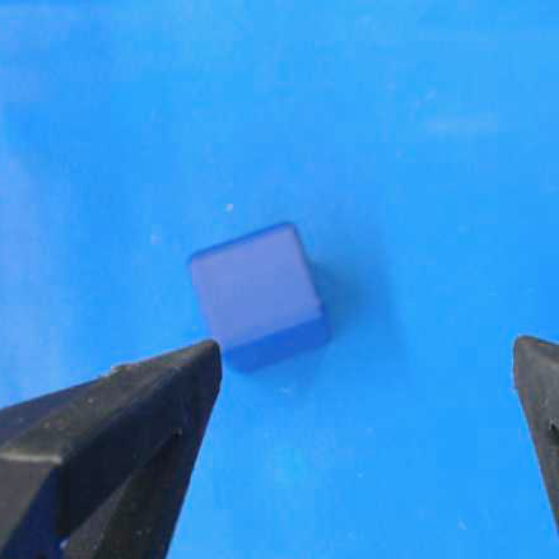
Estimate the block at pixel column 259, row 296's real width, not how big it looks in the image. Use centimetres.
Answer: 3.9 cm
